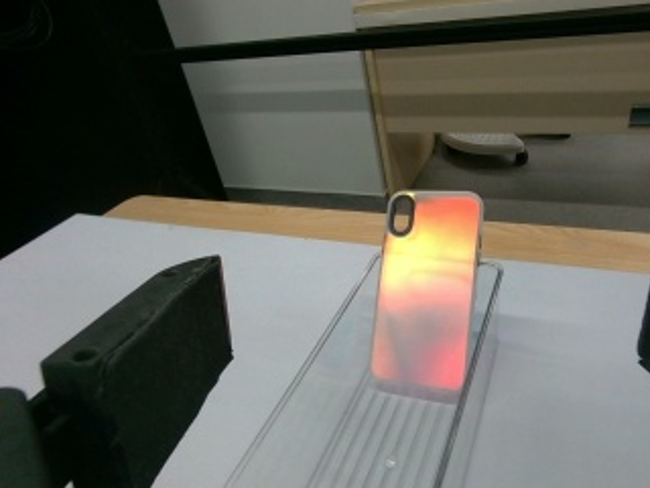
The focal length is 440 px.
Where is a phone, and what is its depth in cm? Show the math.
Position in the image: (431, 249)
Edges: (415, 394), (437, 192)
Size in pixels = sqrt((437 - 415)^2 + (394 - 192)^2) = 203 px
Real size ≈ 14.8 cm
Distance = focal length * real size / size in pixels = 440 * 14.8 / 203 = 32.1 cm
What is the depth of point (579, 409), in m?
0.294
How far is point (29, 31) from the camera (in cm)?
115.2
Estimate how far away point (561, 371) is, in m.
0.320
